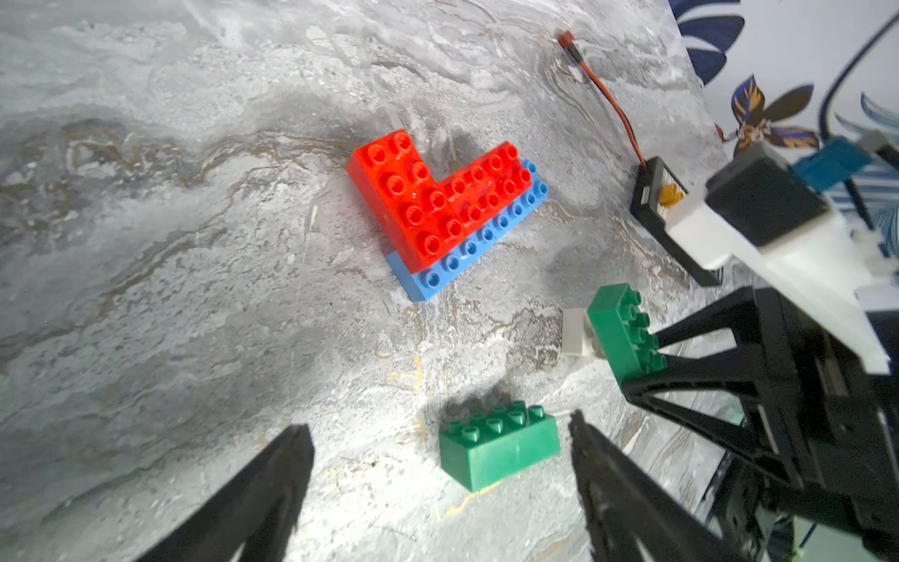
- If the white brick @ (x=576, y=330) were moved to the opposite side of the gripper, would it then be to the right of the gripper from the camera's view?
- No.
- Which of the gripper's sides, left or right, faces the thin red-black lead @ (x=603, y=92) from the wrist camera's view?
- Right.
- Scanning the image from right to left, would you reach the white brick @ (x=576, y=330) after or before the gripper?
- Before.
